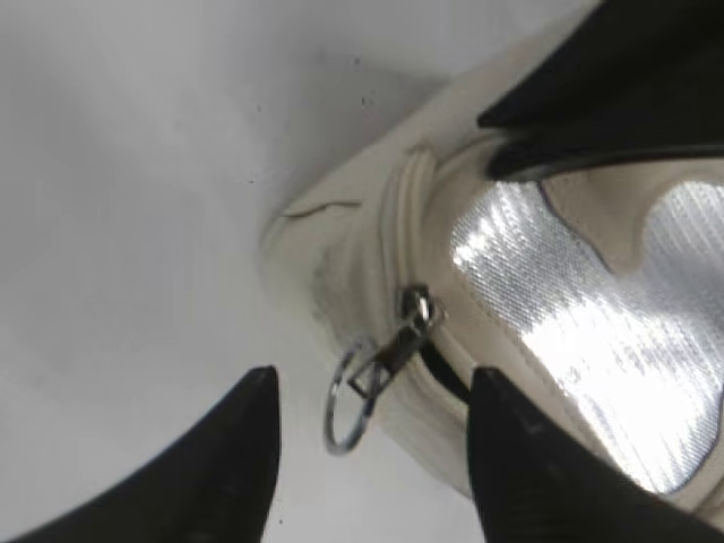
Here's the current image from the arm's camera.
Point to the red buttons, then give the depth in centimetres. This photo doesn't show any red buttons.
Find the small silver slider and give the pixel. <416, 311>
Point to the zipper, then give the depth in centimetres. <397, 243>, 12.7 cm
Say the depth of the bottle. There isn't a bottle in this view.
